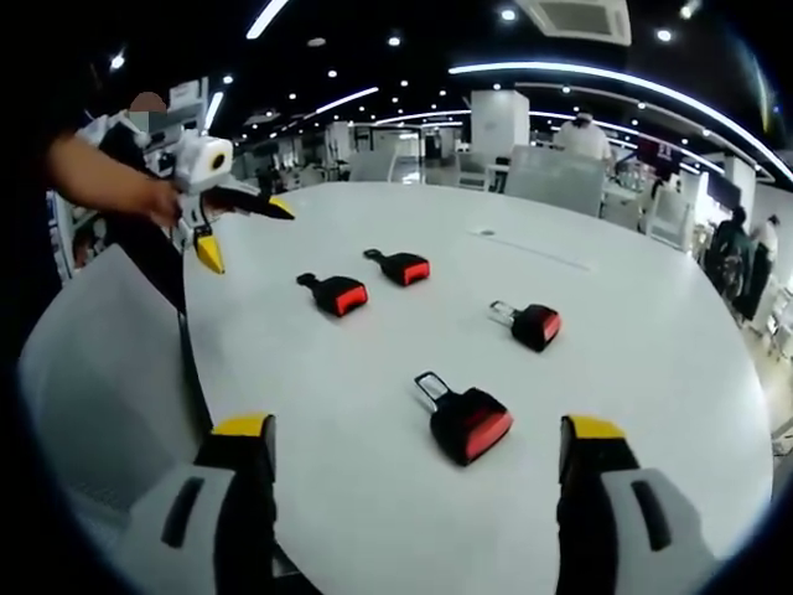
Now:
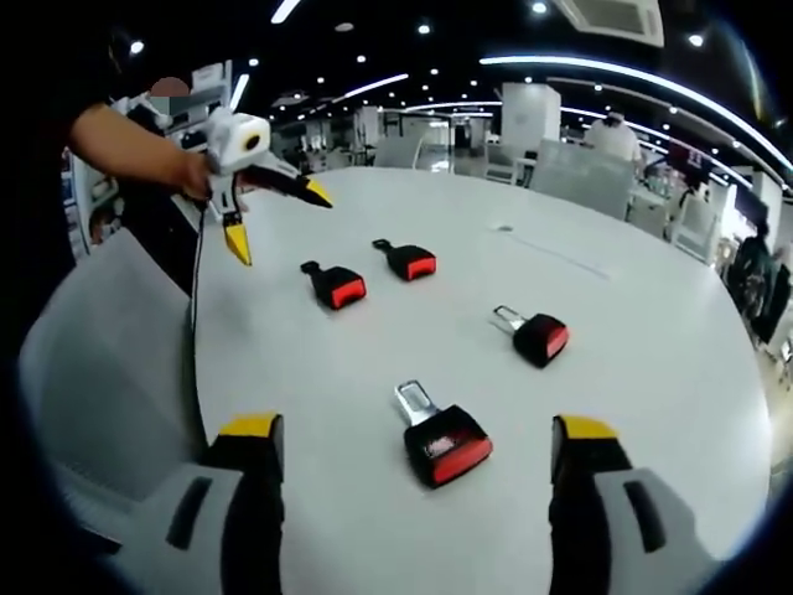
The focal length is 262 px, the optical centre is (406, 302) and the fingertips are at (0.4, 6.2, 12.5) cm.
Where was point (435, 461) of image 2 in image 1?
[465, 439]
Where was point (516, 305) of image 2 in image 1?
[508, 300]
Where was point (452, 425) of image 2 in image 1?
[474, 406]
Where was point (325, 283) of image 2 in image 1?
[325, 292]
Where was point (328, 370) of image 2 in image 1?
[342, 370]
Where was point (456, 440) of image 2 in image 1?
[480, 418]
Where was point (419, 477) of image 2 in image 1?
[449, 456]
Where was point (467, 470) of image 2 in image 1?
[494, 443]
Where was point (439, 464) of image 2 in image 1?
[468, 441]
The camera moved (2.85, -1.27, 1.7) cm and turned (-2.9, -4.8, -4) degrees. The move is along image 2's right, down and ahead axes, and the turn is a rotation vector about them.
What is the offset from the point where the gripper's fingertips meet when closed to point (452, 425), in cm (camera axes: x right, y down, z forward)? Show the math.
Same point in image 1: (474, 406)
Lens distortion: small
Corrected for the turn = (474, 406) rotated by (2.9, 4.8, 4) degrees = (489, 398)
Disparity in x = 489 - 452 = 37 px
Pixels from centre = 489 - 406 = 83 px
Depth = (focal length * move right - pixels from centre * move ahead) / disparity = (262 * 2.85 - 83 * 1.7) / 37 = (746.7 - 141.1) / 37 = 605.6 / 37 = 16.4 cm
Right of the camera ~ 3.2 cm
Down from the camera ~ 8.5 cm
From the fingertips = (right, down, depth) - fingertips = (3.2, 8.5, 16.4) - (0.4, 6.2, 12.5) = (2.8, 2.3, 3.9) cm
Would closing now pinch that exact spot? no
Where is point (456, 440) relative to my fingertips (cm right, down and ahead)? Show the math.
Same point in image 1: (480, 418)
Lens distortion: large, but it mostly cancels out here
Corrected for the turn = (480, 418) rotated by (2.9, 4.8, 4) degrees = (494, 411)
Disparity in x = 494 - 456 = 38 px
Pixels from centre = 494 - 406 = 88 px
Depth = (focal length * move right - pixels from centre * move ahead) / disparity = (262 * 2.85 - 88 * 1.7) / 38 = (746.7 - 149.6) / 38 = 597.1 / 38 = 15.7 cm
Right of the camera ~ 3.4 cm
Down from the camera ~ 9.4 cm
From the fingertips = (right, down, depth) - fingertips = (3.4, 9.4, 15.7) - (0.4, 6.2, 12.5) = (3.0, 3.2, 3.2) cm
Would closing now pinch that exact spot? no
